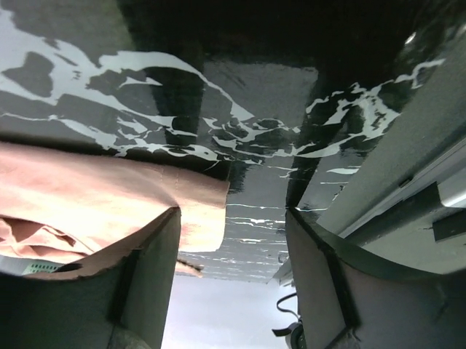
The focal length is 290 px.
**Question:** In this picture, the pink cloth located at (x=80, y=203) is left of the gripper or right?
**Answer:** Left.

